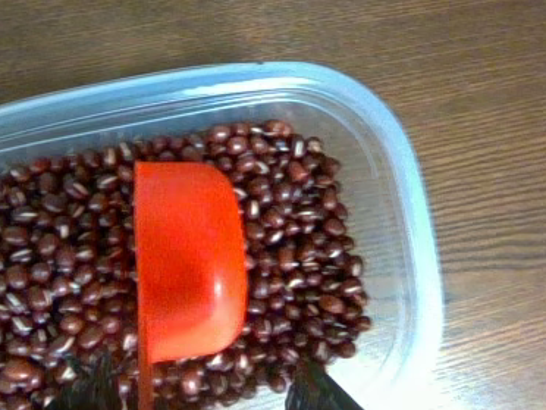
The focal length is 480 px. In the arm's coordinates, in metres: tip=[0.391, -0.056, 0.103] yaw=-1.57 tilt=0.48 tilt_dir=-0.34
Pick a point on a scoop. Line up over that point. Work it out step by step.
Scoop: at (190, 231)
Going straight down, the gripper lands at: (182, 327)
Error right in the image ≈ 0.002 m
Error up in the image ≈ 0.028 m
Image right, in the arm's axes = (cos(yaw), sin(yaw)) = (cos(-1.57), sin(-1.57)) = (0.001, -1.000)
Image up, in the arm's axes = (-sin(yaw), cos(yaw)) = (1.000, 0.001)
Move = error right * image right + error up * image up = 0.002 * (0.001, -1.000) + 0.028 * (1.000, 0.001) = (0.028, -0.002) m
New position = tip + move = (0.391, -0.056) + (0.028, -0.002) = (0.419, -0.058) m
Distance to move = sqrt(0.028^2 + (-0.002)^2) = 0.028 m
Lined up to begin with (within 0.02 m)? 0.028 >= 0.02, so no
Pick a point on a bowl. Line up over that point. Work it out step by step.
Bowl: at (170, 103)
Going straight down, the gripper lands at: (182, 327)
Error right in the image ≈ -0.005 m
Error up in the image ≈ 0.065 m
Image right, in the arm's axes = (cos(yaw), sin(yaw)) = (cos(-1.57), sin(-1.57)) = (0.001, -1.000)
Image up, in the arm's axes = (-sin(yaw), cos(yaw)) = (1.000, 0.001)
Move = error right * image right + error up * image up = -0.005 * (0.001, -1.000) + 0.065 * (1.000, 0.001) = (0.065, 0.005) m
New position = tip + move = (0.391, -0.056) + (0.065, 0.005) = (0.456, -0.051) m
Distance to move = sqrt(0.065^2 + 0.005^2) = 0.065 m
Lined up to begin with (within 0.02 m)? 0.065 >= 0.02, so no
